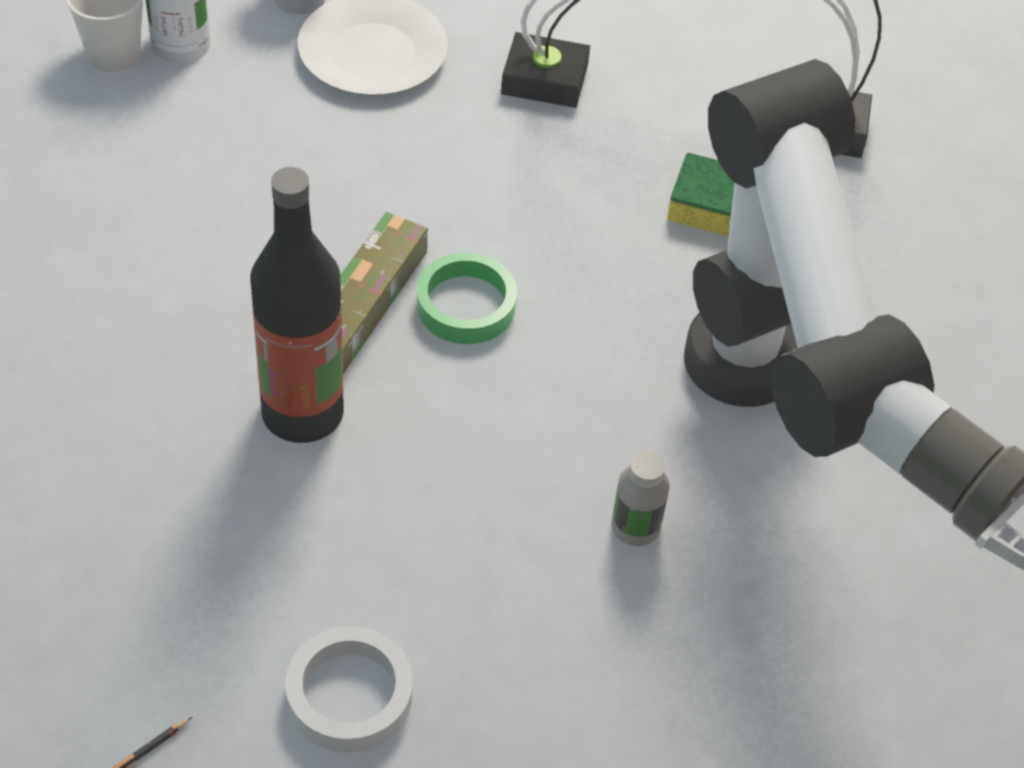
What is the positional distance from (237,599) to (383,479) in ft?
0.576

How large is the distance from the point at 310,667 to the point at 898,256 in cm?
74.5

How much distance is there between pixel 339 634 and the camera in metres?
1.526

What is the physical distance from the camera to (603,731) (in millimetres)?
1511

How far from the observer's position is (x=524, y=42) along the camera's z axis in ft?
6.492

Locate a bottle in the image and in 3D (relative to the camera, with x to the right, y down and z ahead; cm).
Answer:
(640, 500), at (11.0, 9.9, 157.3)

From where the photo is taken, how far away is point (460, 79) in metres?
1.983

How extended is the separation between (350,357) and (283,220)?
27.1 cm

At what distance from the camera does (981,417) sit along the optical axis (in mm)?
1736

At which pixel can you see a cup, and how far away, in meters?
[109,31], 1.904 meters

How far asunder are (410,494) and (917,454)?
48.5 cm

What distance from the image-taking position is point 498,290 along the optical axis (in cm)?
180.0

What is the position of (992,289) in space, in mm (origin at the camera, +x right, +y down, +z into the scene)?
(479, -94, 1837)

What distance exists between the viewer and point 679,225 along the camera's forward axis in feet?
6.127

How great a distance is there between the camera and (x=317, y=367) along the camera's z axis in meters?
1.594

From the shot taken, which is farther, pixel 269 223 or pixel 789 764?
pixel 269 223

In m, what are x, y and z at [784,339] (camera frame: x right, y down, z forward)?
(0.257, -0.042, 1.736)

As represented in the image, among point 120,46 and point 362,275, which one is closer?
point 362,275

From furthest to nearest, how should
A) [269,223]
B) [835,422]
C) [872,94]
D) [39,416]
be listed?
[872,94]
[269,223]
[39,416]
[835,422]
